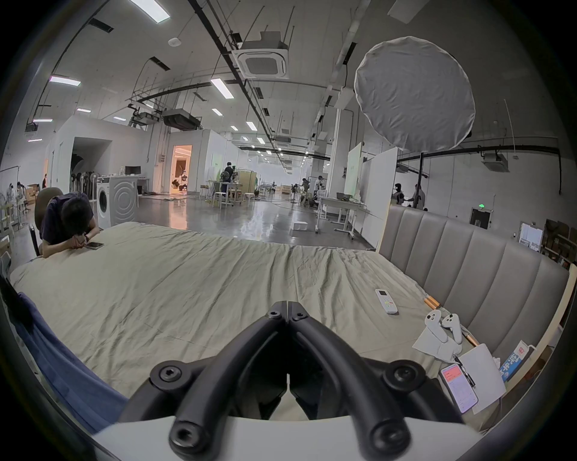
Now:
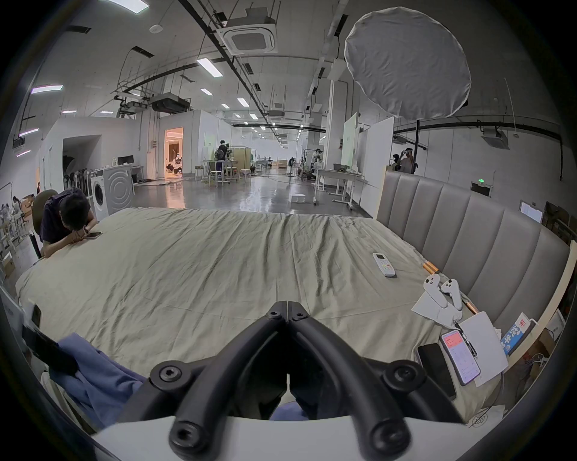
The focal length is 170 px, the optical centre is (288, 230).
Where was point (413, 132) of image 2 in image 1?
[415, 161]
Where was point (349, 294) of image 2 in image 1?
[352, 333]
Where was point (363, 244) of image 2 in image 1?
[366, 279]
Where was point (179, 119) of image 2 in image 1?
[189, 137]
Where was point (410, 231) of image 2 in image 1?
[413, 266]
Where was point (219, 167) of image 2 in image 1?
[224, 189]
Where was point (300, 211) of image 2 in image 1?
[301, 239]
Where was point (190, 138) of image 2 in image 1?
[197, 156]
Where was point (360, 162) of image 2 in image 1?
[363, 191]
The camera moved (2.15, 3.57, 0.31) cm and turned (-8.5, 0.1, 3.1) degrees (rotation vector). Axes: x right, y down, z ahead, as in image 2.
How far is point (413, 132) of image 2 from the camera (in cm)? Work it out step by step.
Same point in image 1: (415, 161)
Lens distortion: too large to triangulate
Depth by eye ≈ 630.7 cm
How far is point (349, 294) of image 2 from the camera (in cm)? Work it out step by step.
Same point in image 1: (352, 333)
Lens distortion: too large to triangulate
Depth by eye ≈ 42.7 cm
